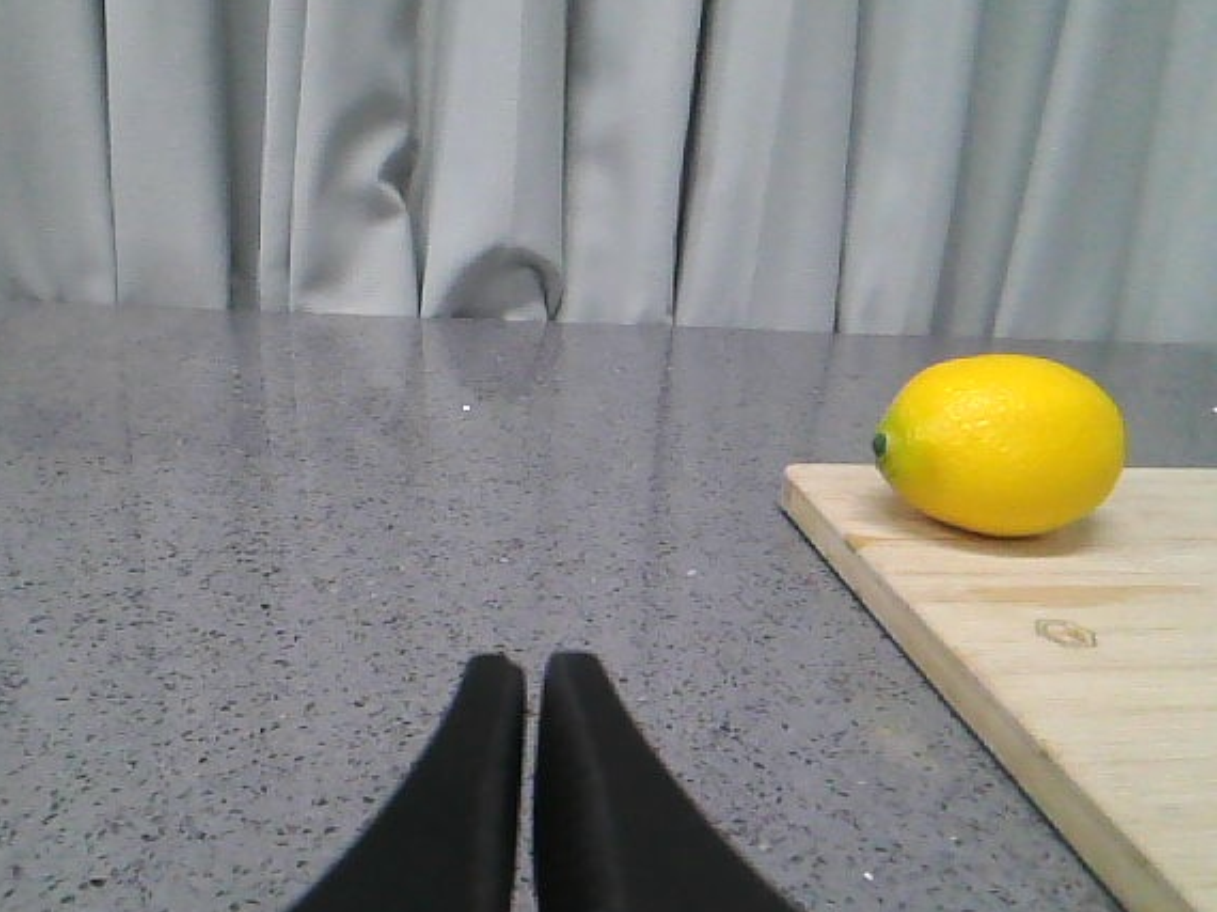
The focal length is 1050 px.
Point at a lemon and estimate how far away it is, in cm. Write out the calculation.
Location: (1004, 443)
Edge pixels: (1000, 355), (1000, 537)
Span in the image = 537 - 355 = 182 px
Actual span ≈ 6.2 cm
Depth = focal length × actual span / span in the image = 1050 × 6.2 / 182 = 35.8 cm
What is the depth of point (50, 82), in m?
0.65
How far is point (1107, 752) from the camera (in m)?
0.26
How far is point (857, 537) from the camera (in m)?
0.37
